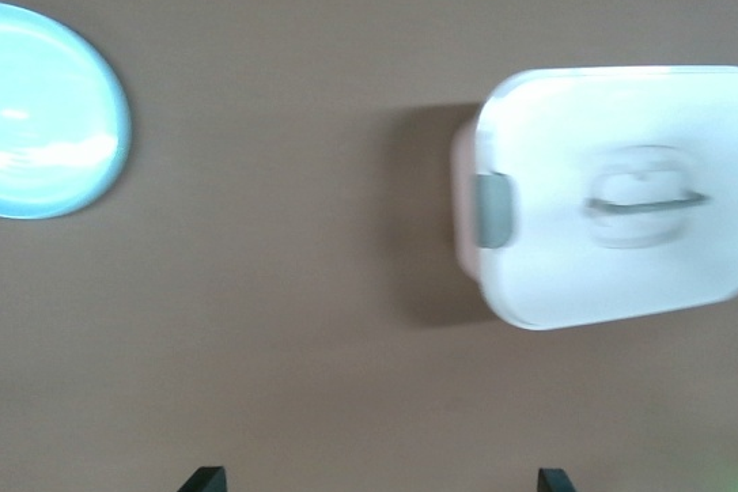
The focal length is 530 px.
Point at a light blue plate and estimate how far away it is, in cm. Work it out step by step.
Position in the image: (52, 112)
Edge pixels: (53, 21), (53, 215)
Size in the image = 215 − 21 = 194 px
Actual size ≈ 17.3 cm
Depth = focal length × actual size ÷ size in the image = 530 × 17.3 ÷ 194 = 47.3 cm
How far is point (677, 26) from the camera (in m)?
0.650
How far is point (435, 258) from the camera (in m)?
0.626
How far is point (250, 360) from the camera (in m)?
0.592
